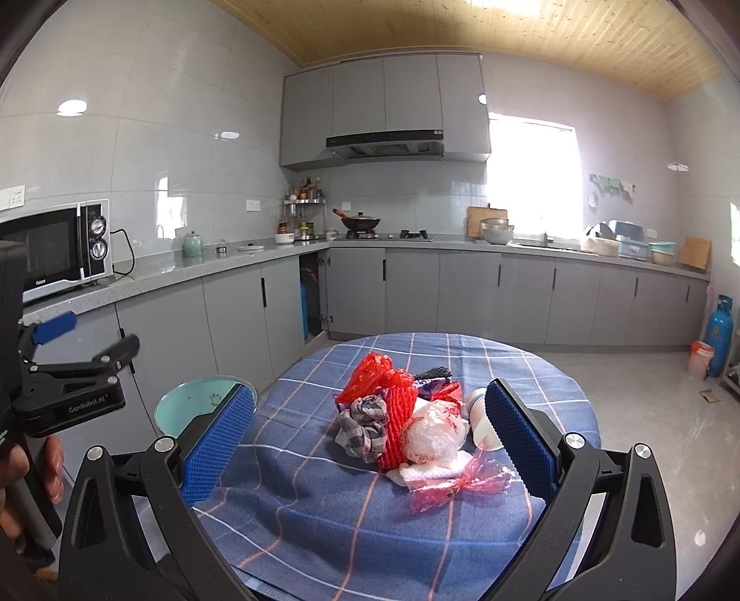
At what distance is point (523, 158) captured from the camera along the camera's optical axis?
2017 mm

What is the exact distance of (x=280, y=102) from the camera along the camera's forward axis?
6.705ft

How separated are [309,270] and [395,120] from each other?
1.37 m

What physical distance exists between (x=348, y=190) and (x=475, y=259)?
4.387ft

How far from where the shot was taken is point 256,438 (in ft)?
1.15

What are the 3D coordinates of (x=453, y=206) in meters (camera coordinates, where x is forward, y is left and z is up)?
(2.276, -0.751, 0.829)

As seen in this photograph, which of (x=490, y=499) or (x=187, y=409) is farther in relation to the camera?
(x=187, y=409)

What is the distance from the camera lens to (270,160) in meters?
2.11

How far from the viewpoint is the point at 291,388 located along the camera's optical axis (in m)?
0.49

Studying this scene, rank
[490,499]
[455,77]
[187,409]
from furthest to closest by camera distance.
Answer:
[455,77] → [187,409] → [490,499]

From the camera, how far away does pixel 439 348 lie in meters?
0.66

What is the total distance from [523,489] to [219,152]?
2134mm

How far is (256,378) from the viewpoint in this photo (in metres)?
1.33

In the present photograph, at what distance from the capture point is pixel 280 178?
7.482ft

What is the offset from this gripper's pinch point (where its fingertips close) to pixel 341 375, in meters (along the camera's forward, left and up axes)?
(0.415, 0.049, -0.104)

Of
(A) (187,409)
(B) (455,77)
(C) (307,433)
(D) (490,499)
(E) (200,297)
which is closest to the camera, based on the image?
(D) (490,499)

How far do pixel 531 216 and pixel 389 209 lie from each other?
127.7 centimetres

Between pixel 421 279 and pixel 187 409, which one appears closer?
pixel 187 409

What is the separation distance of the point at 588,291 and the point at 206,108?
9.603ft

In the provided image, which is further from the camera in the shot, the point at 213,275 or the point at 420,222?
the point at 420,222

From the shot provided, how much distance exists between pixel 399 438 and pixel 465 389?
0.795 feet

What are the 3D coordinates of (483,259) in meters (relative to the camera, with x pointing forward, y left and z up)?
(1.799, -0.793, 0.296)

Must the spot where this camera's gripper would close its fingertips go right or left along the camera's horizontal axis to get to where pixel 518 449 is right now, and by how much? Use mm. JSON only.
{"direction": "right", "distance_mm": 49}

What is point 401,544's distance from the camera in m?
0.20

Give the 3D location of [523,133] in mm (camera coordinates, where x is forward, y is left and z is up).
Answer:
(1959, -1430, 1533)

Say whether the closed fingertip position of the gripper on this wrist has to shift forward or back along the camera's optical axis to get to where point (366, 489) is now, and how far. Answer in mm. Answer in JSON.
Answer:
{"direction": "forward", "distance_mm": 131}

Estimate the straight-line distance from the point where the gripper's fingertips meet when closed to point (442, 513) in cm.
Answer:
21.4
